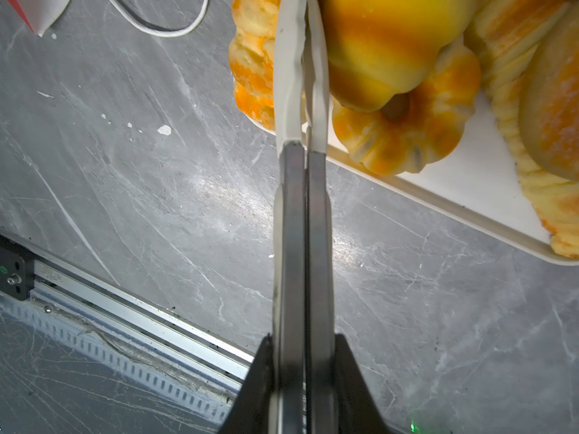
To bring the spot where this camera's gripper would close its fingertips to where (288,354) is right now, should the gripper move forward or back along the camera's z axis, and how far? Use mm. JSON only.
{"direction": "back", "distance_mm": 24}

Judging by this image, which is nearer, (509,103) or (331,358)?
(331,358)

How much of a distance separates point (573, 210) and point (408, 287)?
0.405ft

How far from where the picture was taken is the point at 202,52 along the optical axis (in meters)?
0.197

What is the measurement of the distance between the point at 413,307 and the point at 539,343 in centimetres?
11.4

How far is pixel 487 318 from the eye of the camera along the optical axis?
0.709ft

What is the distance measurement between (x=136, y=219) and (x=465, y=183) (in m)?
0.310

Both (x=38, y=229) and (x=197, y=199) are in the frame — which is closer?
(x=197, y=199)

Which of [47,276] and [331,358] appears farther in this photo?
[47,276]

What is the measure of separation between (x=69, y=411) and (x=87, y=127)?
42.2 centimetres

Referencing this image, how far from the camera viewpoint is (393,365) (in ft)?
0.838

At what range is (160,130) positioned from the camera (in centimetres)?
22.7

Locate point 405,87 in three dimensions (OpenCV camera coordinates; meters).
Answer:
(0.056, -0.059, 0.114)

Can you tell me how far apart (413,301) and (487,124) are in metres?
0.152

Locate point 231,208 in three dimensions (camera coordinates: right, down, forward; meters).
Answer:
(-0.055, -0.008, 0.238)

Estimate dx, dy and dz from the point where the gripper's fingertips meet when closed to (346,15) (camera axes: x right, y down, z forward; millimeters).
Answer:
(20, -127, 4)

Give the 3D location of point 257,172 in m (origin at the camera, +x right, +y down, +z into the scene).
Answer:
(-0.028, -0.038, 0.220)

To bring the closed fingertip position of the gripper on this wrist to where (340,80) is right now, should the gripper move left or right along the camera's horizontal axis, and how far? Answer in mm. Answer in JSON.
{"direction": "right", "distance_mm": 22}

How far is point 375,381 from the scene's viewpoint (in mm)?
267

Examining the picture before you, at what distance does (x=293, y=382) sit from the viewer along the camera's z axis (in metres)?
0.070

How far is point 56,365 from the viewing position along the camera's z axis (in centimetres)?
37.2

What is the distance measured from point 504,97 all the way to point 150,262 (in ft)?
1.123

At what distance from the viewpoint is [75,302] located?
329mm

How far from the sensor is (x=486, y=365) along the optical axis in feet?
0.761

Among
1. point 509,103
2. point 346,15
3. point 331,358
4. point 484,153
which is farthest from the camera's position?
point 484,153

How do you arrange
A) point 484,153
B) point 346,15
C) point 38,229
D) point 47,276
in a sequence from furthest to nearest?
point 47,276 → point 38,229 → point 484,153 → point 346,15

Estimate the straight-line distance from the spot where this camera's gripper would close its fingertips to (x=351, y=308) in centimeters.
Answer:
16.4
